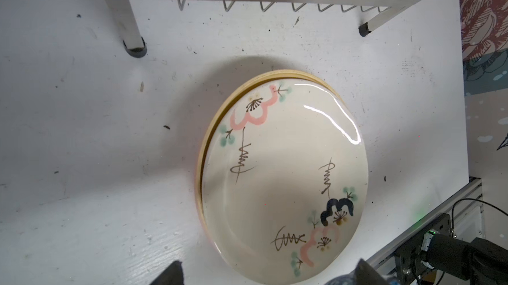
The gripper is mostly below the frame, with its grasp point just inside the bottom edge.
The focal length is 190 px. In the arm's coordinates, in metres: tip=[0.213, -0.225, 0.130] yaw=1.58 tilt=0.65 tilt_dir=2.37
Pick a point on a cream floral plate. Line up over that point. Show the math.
Cream floral plate: pixel (282, 179)
Going straight down, the gripper lands at: (218, 219)
Offset right in the image ≈ 0.072 m
Offset up in the image ≈ 0.028 m
Image right, in the arm's axes = (cos(yaw), sin(yaw)) = (cos(1.58), sin(1.58)) = (-0.009, 1.000)
Image up, in the arm's axes = (-sin(yaw), cos(yaw)) = (-1.000, -0.009)
Move = offset right × image right + offset up × image up = 0.072 × (-0.009, 1.000) + 0.028 × (-1.000, -0.009) = (-0.029, 0.072) m
Goal = tip + move = (0.213, -0.225) + (-0.029, 0.072) = (0.184, -0.153) m
Distance to move = √((-0.029)² + 0.072²) = 0.078 m
Lined up to begin with (within 0.02 m)? 0.078 ≥ 0.02, so no
